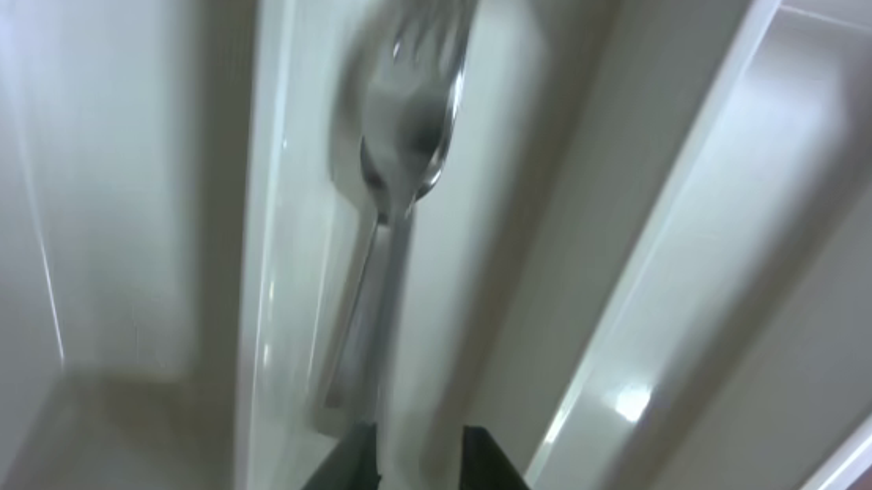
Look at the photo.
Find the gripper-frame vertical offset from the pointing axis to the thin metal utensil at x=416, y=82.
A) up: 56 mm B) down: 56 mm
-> A)
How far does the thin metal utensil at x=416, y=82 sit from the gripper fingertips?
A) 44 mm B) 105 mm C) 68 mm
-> B)
